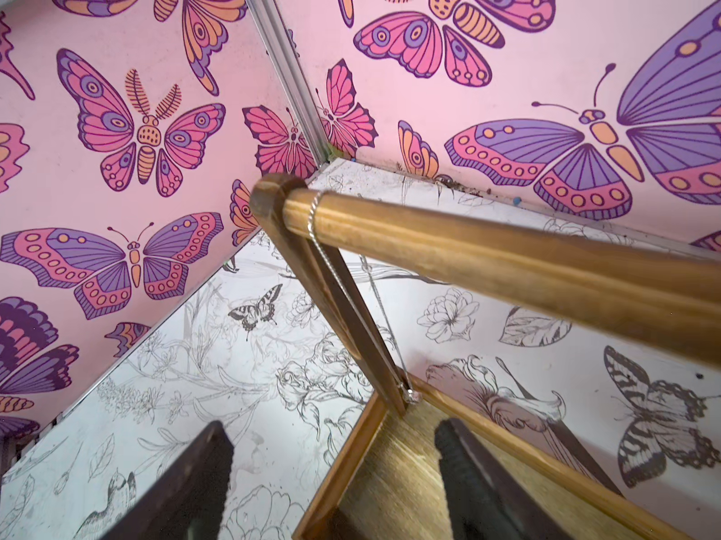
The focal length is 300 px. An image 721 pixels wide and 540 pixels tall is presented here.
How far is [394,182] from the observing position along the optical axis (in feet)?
1.651

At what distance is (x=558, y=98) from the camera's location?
322 millimetres

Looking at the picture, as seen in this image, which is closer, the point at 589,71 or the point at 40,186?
the point at 589,71

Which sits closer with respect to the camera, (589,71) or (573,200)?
(589,71)

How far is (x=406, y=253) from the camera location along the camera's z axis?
86 millimetres

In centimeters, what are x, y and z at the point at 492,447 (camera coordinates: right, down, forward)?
(10.5, 13.4, 26.0)

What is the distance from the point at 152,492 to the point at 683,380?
1.151 feet

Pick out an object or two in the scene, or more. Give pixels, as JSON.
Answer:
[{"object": "thin silver necklace", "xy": [328, 262]}]

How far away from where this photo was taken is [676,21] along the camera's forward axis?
242mm

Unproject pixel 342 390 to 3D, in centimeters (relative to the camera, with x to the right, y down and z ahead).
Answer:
(-2.1, 11.9, 32.4)

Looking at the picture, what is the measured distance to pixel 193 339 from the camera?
1.410 feet

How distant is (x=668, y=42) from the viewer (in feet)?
0.826

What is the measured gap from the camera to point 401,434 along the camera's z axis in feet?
0.930

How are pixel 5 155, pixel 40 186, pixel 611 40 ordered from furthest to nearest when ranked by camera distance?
pixel 40 186 > pixel 5 155 > pixel 611 40

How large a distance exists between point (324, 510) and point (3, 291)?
504 mm

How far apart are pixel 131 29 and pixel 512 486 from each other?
0.576 meters

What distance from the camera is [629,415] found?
0.253 meters

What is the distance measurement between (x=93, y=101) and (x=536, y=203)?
0.603m
